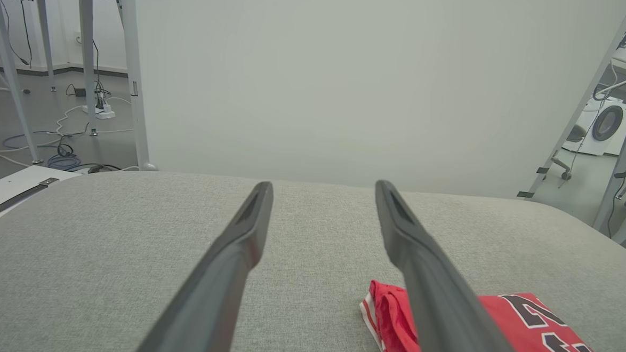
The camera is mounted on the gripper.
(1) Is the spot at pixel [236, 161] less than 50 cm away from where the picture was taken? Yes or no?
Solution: no
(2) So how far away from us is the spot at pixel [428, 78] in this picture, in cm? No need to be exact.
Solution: The z-distance from the camera to the spot at pixel [428, 78] is 65 cm.
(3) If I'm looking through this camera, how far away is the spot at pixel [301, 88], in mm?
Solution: Along the camera's viewing axis, the spot at pixel [301, 88] is 637 mm out.
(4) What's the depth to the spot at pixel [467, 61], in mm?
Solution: Seen from the camera, the spot at pixel [467, 61] lies at a depth of 634 mm.
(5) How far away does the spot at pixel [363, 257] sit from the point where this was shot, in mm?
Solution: Seen from the camera, the spot at pixel [363, 257] lies at a depth of 324 mm.
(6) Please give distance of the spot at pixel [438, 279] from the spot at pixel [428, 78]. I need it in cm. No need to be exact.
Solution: The Euclidean distance from the spot at pixel [438, 279] to the spot at pixel [428, 78] measures 69 cm.
